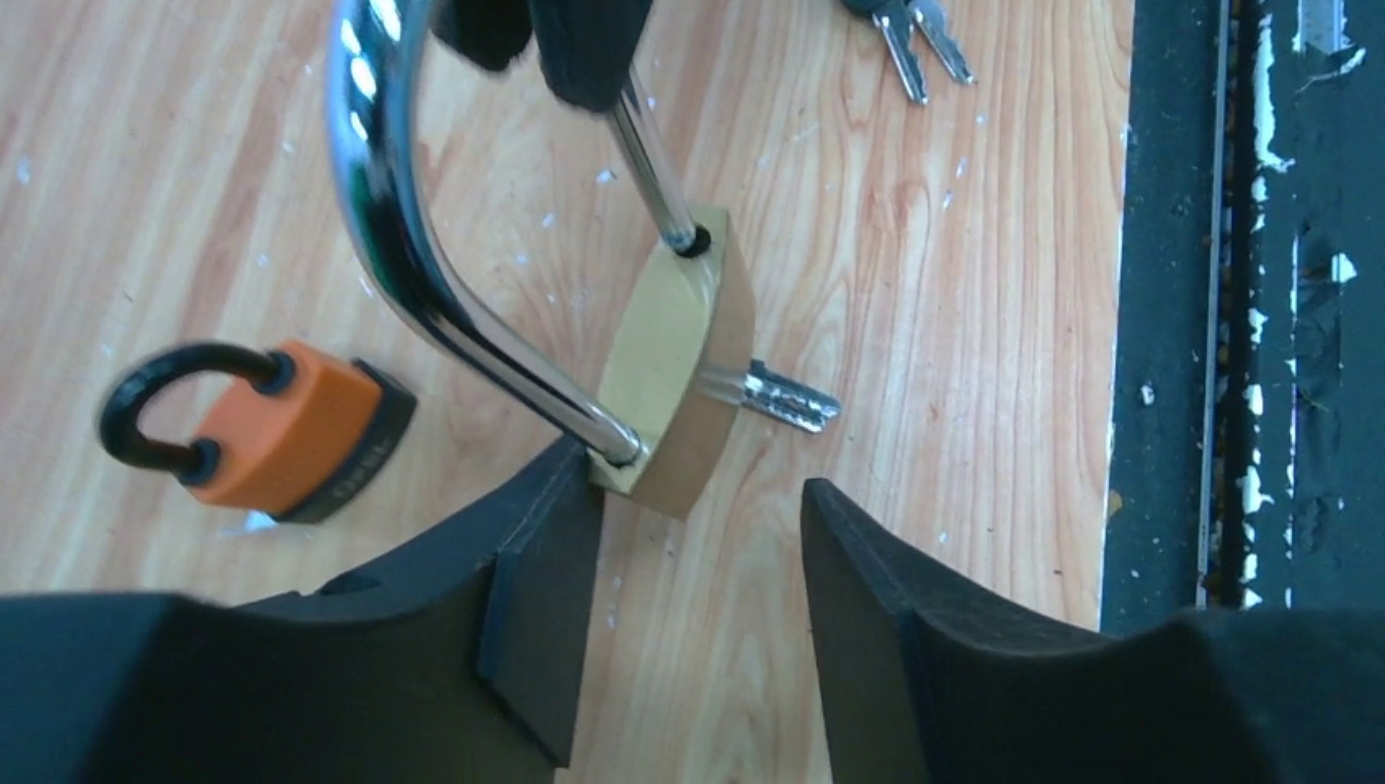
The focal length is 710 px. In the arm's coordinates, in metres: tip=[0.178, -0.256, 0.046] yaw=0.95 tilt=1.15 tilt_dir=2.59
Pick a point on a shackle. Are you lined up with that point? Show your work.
Shackle: at (358, 56)
Going straight down, the gripper lands at: (701, 487)
Offset right in the picture ≈ -0.007 m
Offset up in the picture ≈ 0.016 m
Picture right, in the arm's axes = (cos(yaw), sin(yaw)) = (cos(0.95), sin(0.95)) = (0.582, 0.813)
Picture up, in the arm's axes = (-sin(yaw), cos(yaw)) = (-0.813, 0.582)
Move = offset right * picture right + offset up * picture up = -0.007 * (0.582, 0.813) + 0.016 * (-0.813, 0.582) = (-0.017, 0.004) m
New position = tip + move = (0.178, -0.256) + (-0.017, 0.004) = (0.161, -0.252) m
Length of the move = sqrt((-0.017)^2 + 0.004^2) = 0.017 m
Lined up (within 0.02 m)? 0.017 < 0.02, so yes
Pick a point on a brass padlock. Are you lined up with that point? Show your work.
Brass padlock: at (685, 376)
Going straight down, the gripper lands at: (701, 487)
Offset right in the picture ≈ 0.003 m
Offset up in the picture ≈ 0.013 m
Picture right, in the arm's axes = (cos(yaw), sin(yaw)) = (cos(0.95), sin(0.95)) = (0.582, 0.813)
Picture up, in the arm's axes = (-sin(yaw), cos(yaw)) = (-0.813, 0.582)
Move = offset right * picture right + offset up * picture up = 0.003 * (0.582, 0.813) + 0.013 * (-0.813, 0.582) = (-0.009, 0.010) m
New position = tip + move = (0.178, -0.256) + (-0.009, 0.010) = (0.169, -0.246) m
Length of the move = sqrt((-0.009)^2 + 0.010^2) = 0.013 m
Lined up (within 0.02 m)? 0.013 < 0.02, so yes
